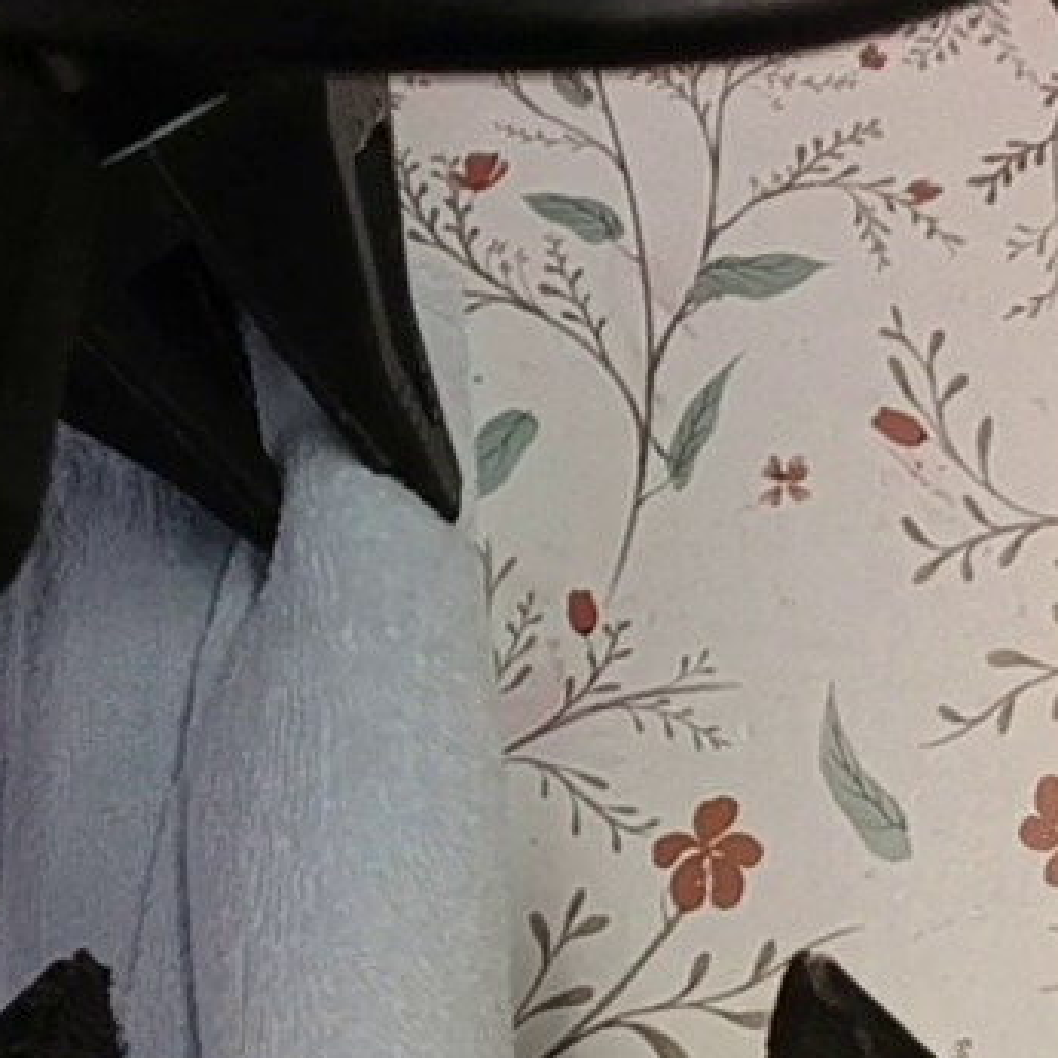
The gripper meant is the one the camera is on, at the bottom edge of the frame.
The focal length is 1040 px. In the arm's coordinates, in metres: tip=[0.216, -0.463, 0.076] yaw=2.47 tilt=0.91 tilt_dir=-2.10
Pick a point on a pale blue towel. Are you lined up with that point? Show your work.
Pale blue towel: pixel (304, 1010)
Going straight down, the gripper lands at: (489, 1007)
Error right in the image ≈ -0.022 m
Error up in the image ≈ -0.001 m
Image right, in the arm's axes = (cos(yaw), sin(yaw)) = (cos(2.47), sin(2.47)) = (-0.783, 0.622)
Image up, in the arm's axes = (-sin(yaw), cos(yaw)) = (-0.622, -0.783)
Move = error right · image right + error up · image up = -0.022 · (-0.783, 0.622) + (-0.001) · (-0.622, -0.783) = (0.018, -0.013) m
Goal = tip + move = (0.216, -0.463) + (0.018, -0.013) = (0.234, -0.476) m
Length of the move = √(0.018² + (-0.013)²) = 0.022 m
Lined up (within 0.02 m)? 0.022 ≥ 0.02, so no
